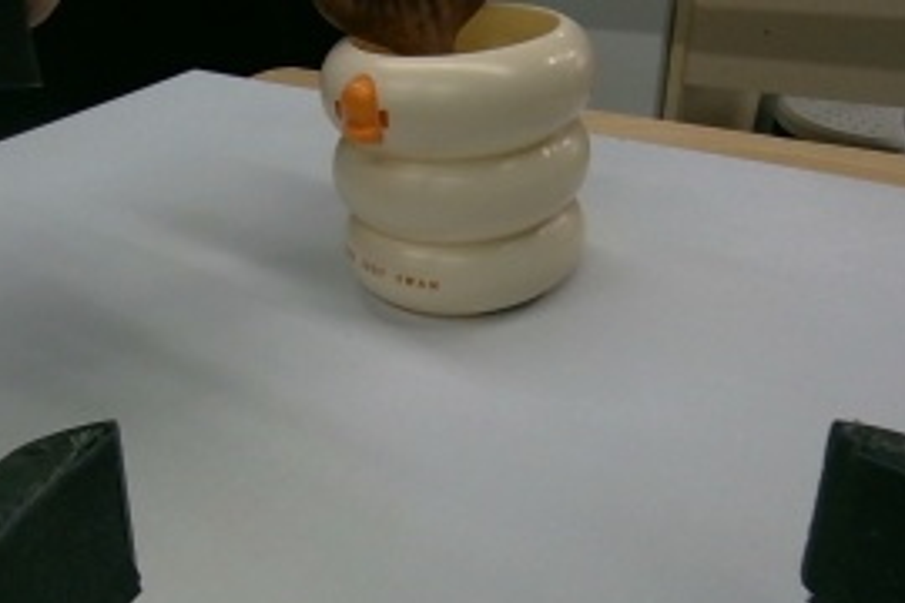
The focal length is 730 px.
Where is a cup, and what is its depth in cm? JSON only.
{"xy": [464, 159], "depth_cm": 25.5}
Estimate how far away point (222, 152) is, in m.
0.476
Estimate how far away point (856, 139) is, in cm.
161.8
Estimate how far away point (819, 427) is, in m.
0.231
